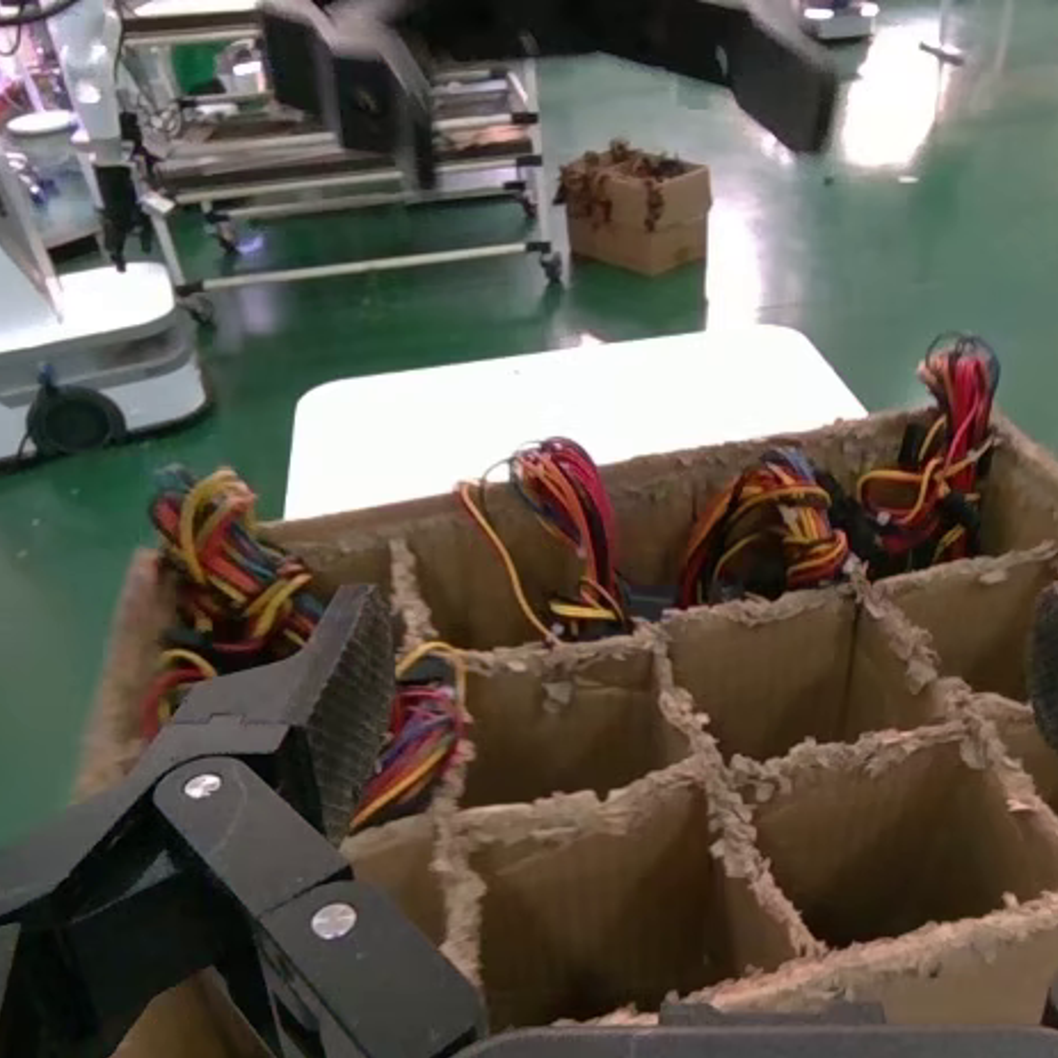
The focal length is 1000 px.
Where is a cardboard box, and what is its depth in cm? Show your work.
Location: (636, 195)
Endpoints: (561, 189), (707, 229)
Apparent size = √((707 - 561)² + (229 - 189)²) = 151 px
Physical size ≈ 51.1 cm
Distance = focal length × physical size / apparent size = 1000 × 51.1 / 151 = 338.4 cm
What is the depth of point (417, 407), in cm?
106.9
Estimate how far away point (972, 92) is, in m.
4.65
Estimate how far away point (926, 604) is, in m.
0.42
